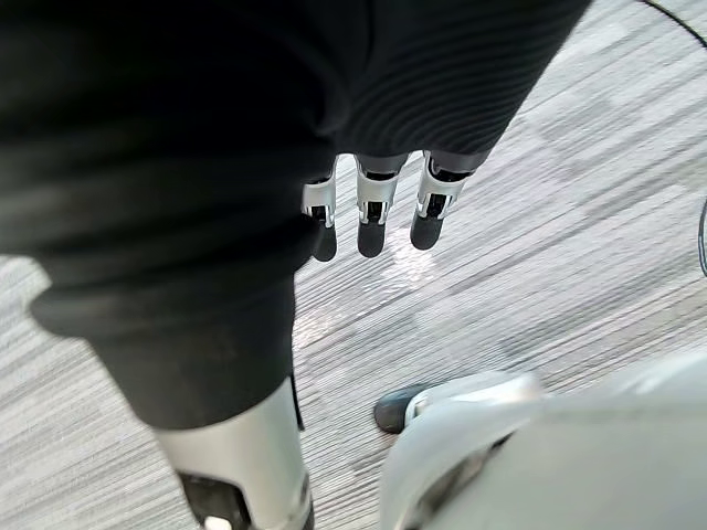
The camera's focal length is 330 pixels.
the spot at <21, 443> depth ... 0.755 meters
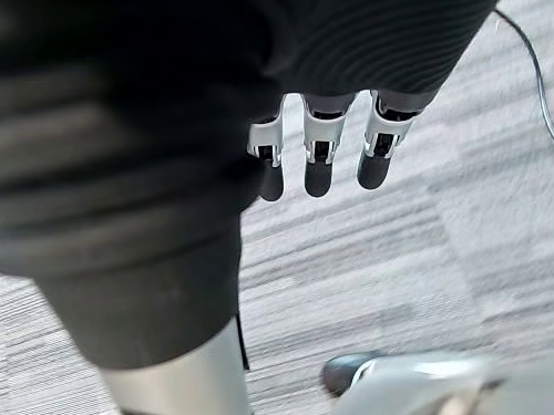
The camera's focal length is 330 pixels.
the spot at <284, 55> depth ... 0.065 meters
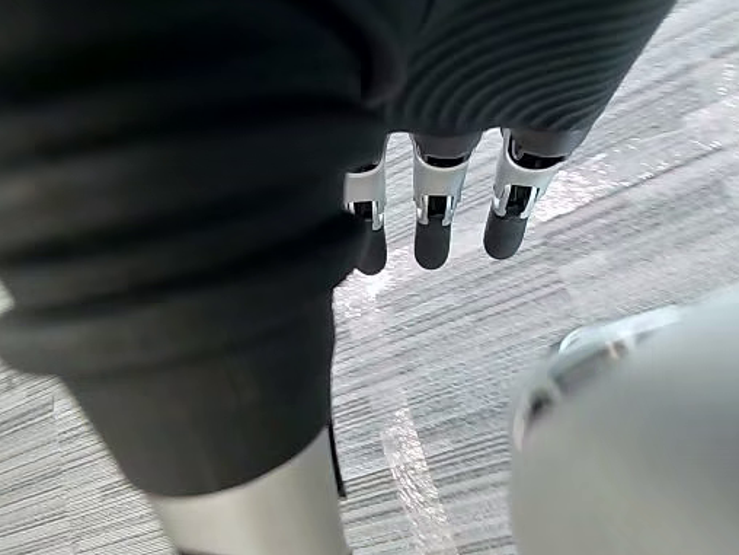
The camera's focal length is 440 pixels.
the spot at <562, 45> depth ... 0.075 meters
